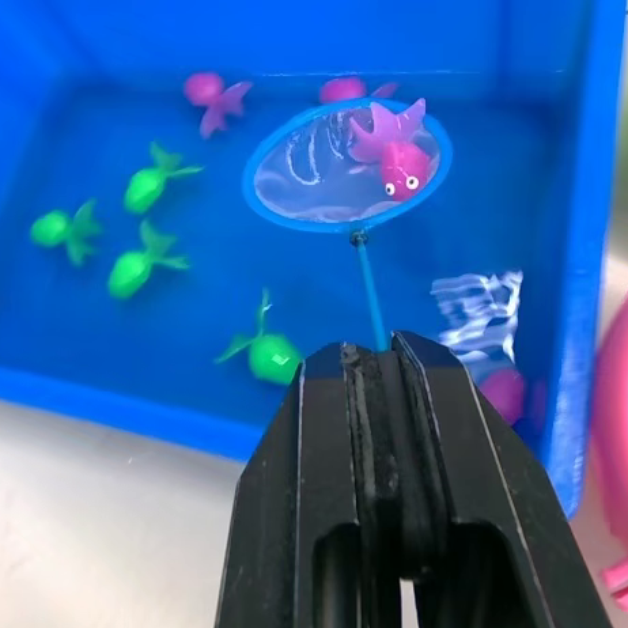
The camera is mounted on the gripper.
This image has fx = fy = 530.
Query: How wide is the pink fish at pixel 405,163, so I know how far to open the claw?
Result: 1.7 cm
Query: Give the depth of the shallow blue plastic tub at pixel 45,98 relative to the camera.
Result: 28.5 cm
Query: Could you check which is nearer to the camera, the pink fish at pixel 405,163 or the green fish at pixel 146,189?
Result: the pink fish
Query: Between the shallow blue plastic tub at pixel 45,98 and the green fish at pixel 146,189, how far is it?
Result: 9.6 cm
